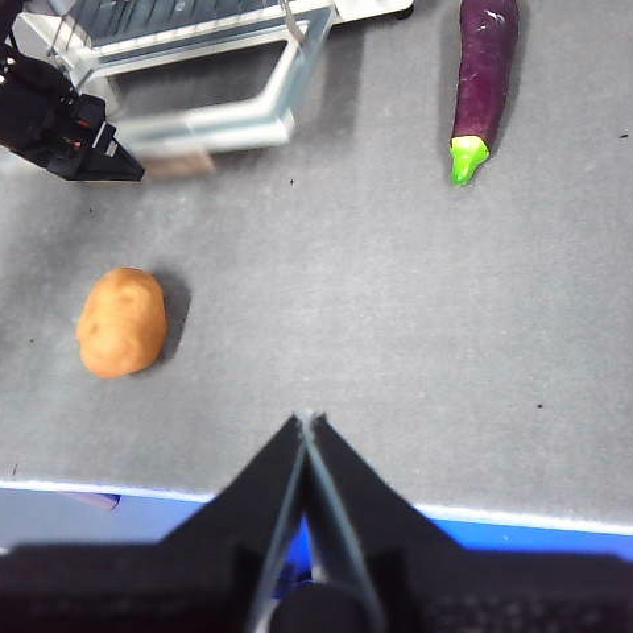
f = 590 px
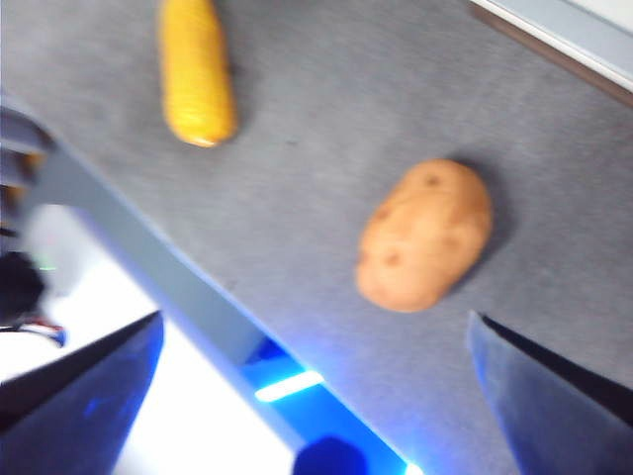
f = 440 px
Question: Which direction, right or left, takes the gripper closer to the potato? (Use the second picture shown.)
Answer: right

